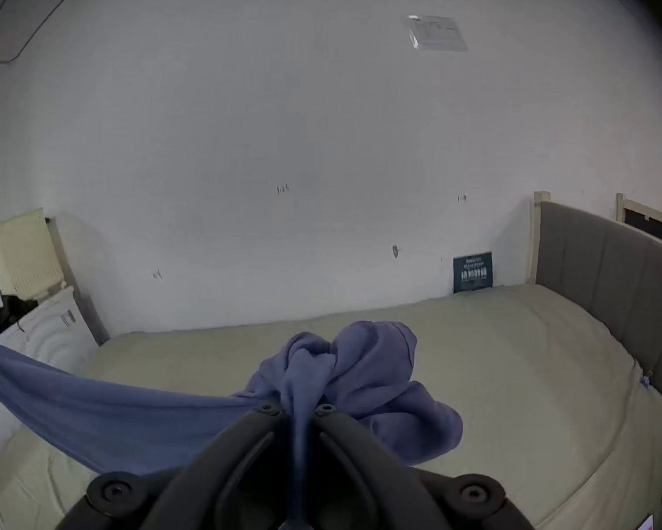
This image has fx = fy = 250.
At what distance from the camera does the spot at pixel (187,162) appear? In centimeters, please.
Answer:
77cm
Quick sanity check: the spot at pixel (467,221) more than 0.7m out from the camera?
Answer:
Yes
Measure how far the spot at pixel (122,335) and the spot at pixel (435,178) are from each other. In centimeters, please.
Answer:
164cm
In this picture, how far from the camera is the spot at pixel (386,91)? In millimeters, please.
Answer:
704mm
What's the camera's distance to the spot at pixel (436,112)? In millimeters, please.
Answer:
722mm
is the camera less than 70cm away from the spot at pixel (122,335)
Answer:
No
